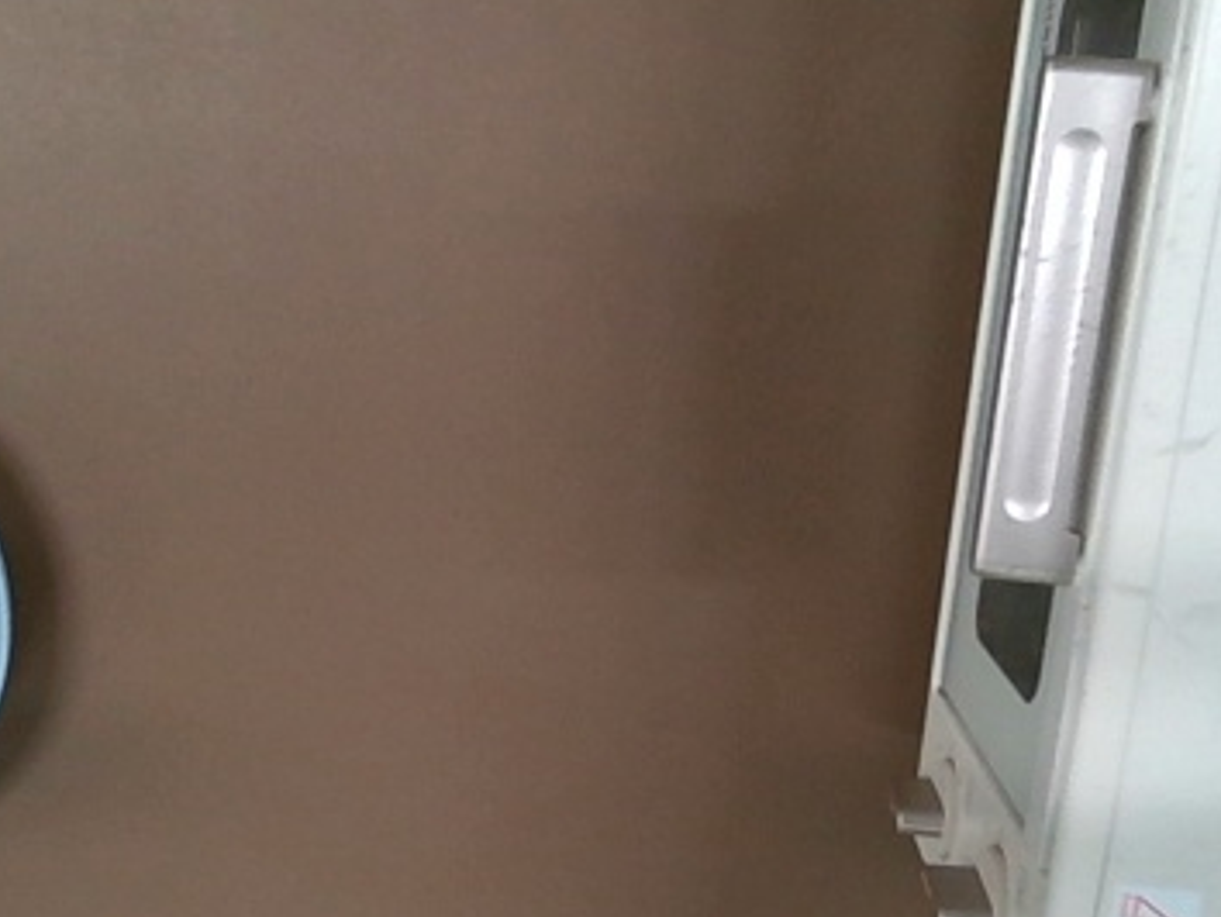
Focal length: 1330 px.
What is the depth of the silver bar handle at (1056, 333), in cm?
33.4
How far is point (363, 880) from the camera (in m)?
0.59
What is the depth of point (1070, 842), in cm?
35.2
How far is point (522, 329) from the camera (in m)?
0.53
